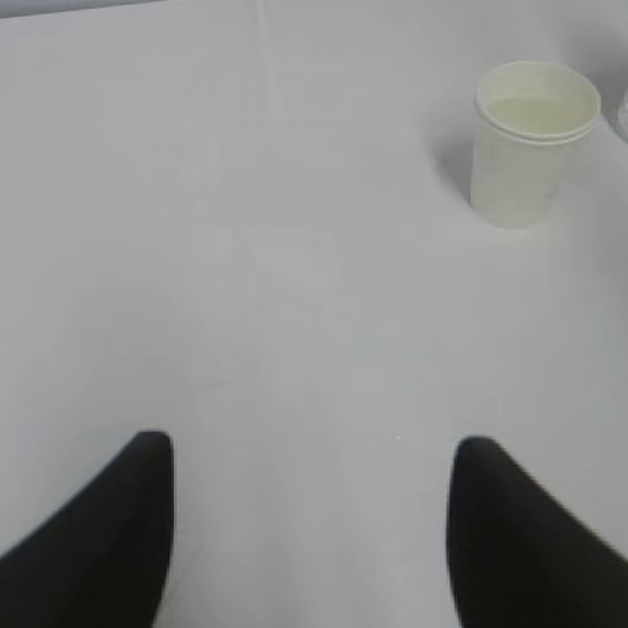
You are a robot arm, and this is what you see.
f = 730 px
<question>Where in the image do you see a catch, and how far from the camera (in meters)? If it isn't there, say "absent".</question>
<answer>absent</answer>
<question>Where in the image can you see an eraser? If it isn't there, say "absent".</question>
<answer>absent</answer>
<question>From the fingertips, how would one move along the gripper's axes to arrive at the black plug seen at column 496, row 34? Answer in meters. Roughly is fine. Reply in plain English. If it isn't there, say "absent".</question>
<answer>absent</answer>
<question>tcp to the cup seen at column 529, row 143 along the approach axis, how far
Answer in meters. Roughly is fine. Reply in plain English. If it isn't there, say "absent".</question>
<answer>0.31 m more.</answer>
